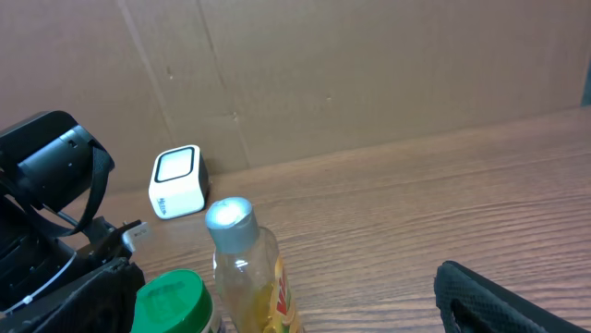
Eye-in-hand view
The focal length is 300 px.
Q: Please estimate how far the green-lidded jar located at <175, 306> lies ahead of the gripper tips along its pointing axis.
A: 9.5 cm.
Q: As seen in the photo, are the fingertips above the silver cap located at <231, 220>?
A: No.
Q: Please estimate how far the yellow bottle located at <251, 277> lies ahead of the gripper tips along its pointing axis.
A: 7.4 cm.
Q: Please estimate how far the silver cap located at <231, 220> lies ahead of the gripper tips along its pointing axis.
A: 8.0 cm.
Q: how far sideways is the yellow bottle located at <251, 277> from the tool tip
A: Left by 2.7 cm.
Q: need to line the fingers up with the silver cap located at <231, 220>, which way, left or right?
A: Left.
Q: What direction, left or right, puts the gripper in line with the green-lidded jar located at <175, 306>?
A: Left.
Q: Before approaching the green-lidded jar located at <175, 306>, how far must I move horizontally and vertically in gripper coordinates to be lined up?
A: Left by 9.3 cm; down by 12.8 cm.
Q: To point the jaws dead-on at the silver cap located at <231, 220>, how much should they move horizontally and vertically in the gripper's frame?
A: Left by 3.8 cm; down by 3.6 cm.
